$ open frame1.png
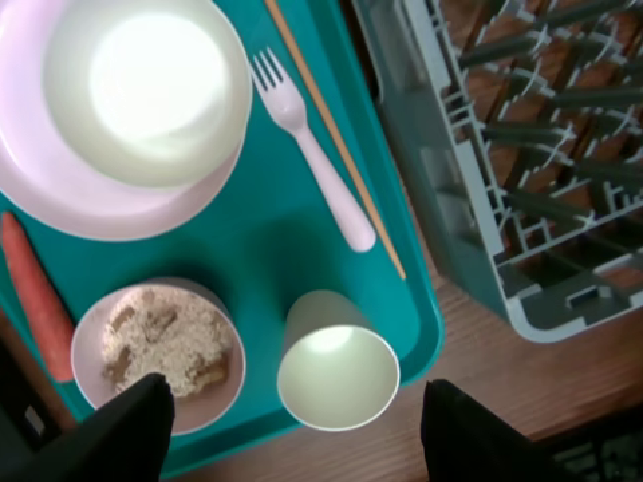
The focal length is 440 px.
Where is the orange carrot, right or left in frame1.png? Left.
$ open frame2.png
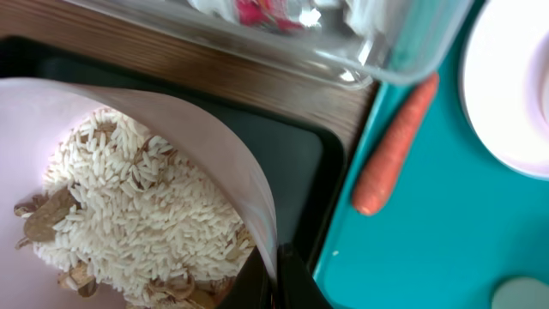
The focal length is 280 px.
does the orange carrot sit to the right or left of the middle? Right.
